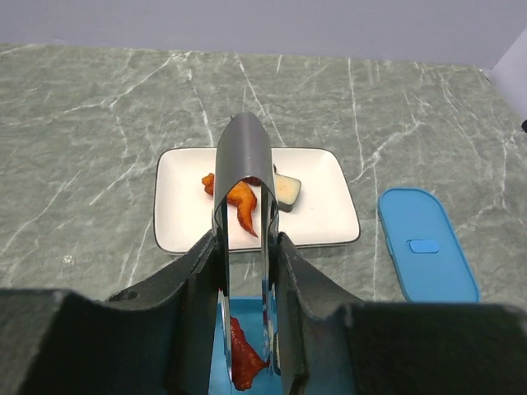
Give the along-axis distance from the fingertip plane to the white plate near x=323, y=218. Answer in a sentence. The axial distance from the jaws to the white plate near x=323, y=218 is 17.2 centimeters.
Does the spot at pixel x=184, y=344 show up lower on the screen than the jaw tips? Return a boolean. True.
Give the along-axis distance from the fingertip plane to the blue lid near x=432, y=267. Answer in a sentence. The axial distance from the jaws to the blue lid near x=432, y=267 is 11.9 centimeters.
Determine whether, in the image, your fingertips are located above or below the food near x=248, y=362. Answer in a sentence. In the image, the fingertips are above the food near x=248, y=362.
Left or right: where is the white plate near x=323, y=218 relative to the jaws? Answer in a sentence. The side of the gripper that the white plate near x=323, y=218 is on is the right.
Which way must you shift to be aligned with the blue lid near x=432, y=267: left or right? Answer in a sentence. Aligning the TCP with the blue lid near x=432, y=267 requires a shift to the right.
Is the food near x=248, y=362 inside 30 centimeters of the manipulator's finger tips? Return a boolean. True
